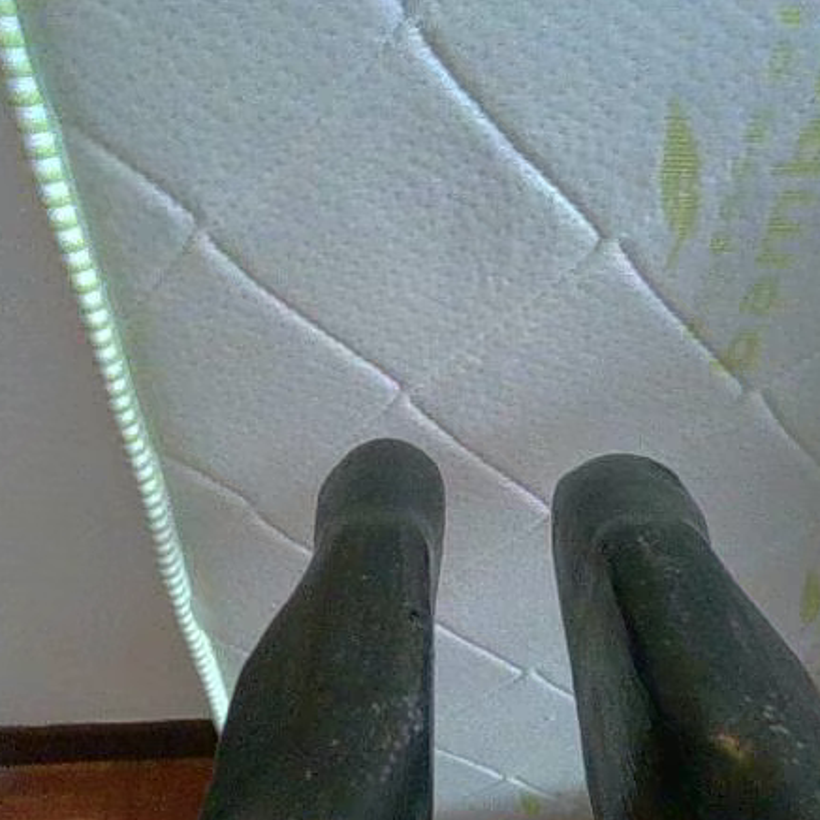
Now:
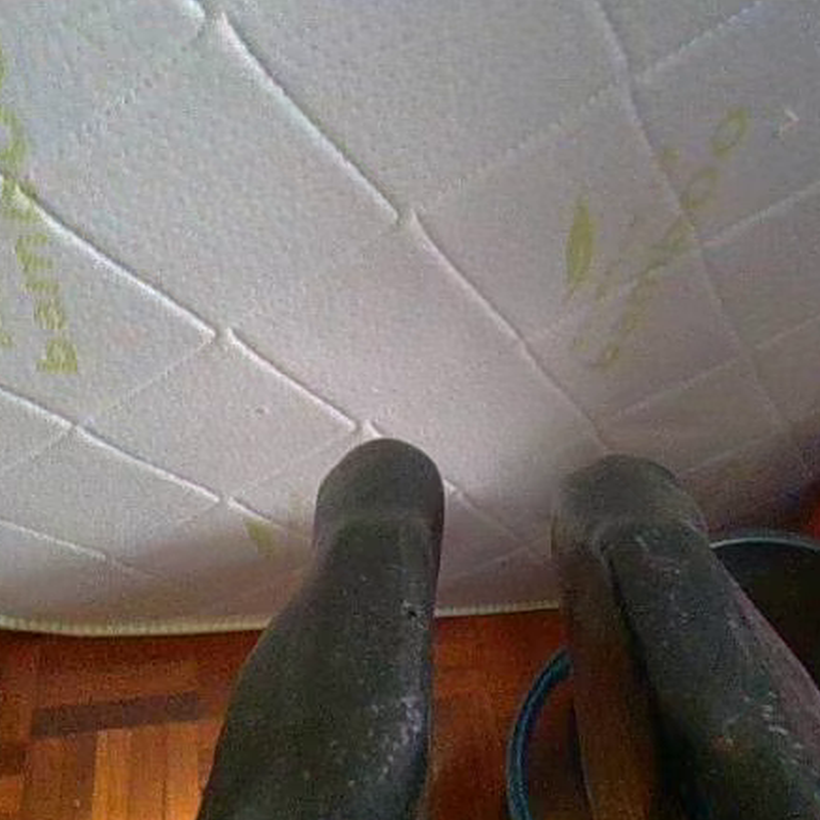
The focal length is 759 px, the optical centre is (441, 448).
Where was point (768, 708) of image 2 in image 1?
on the gripper
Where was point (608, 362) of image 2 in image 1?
out of view
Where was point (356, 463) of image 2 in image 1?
on the gripper
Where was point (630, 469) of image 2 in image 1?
on the gripper
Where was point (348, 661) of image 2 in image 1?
on the gripper
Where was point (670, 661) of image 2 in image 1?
on the gripper
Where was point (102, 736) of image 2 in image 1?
out of view
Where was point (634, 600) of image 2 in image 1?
on the gripper
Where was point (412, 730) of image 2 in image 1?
on the gripper
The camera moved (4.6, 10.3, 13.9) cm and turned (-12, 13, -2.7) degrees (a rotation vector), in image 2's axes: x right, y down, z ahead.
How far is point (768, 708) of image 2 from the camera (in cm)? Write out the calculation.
Match in image 1: it moves with the camera, so can't triangulate
Depth ~ 5.8 cm
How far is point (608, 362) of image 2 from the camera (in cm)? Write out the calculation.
Match in image 1: out of view, so can't triangulate
Depth ~ 43.3 cm
